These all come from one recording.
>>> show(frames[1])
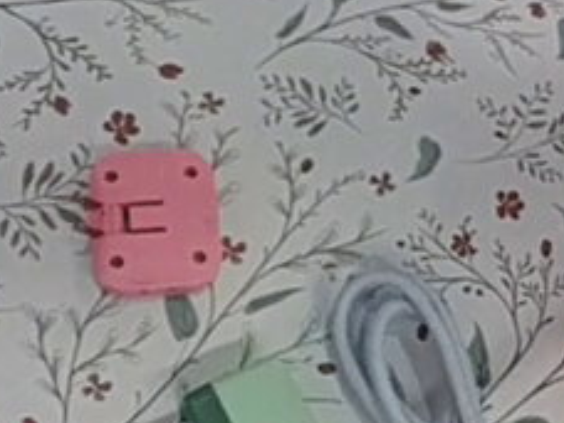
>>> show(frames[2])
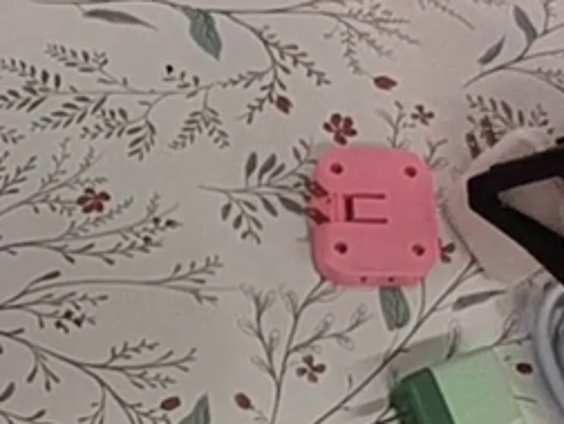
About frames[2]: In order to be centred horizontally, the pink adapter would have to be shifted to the left.
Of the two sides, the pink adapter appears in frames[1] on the left.
